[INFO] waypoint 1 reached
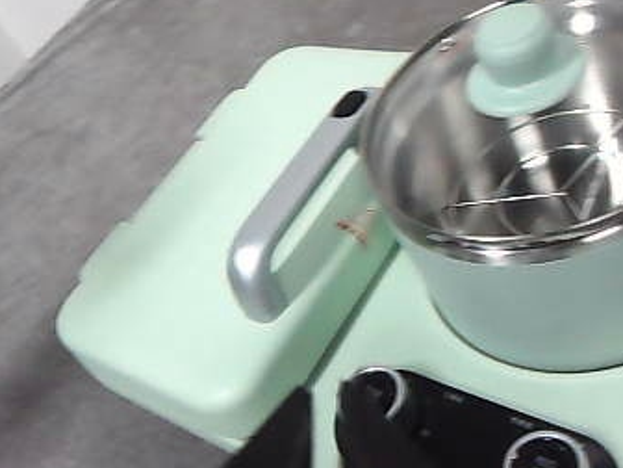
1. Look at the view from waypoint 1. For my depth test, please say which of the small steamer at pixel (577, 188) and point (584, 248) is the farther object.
It would be the small steamer at pixel (577, 188).
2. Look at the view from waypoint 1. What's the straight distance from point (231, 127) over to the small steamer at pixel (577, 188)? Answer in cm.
Around 24.1 centimetres.
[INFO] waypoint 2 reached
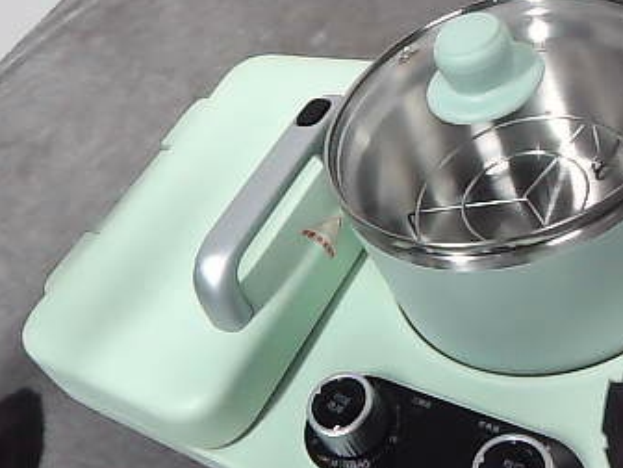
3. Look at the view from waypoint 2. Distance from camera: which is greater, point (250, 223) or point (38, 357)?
Point (38, 357) is further away.
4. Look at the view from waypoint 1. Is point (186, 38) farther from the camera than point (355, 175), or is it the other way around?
Point (186, 38) is farther.
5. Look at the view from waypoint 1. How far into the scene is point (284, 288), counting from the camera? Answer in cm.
Maybe 41.3 centimetres.
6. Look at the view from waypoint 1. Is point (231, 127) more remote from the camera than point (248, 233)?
yes
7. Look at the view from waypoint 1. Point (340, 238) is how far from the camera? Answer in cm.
Roughly 43.3 centimetres.
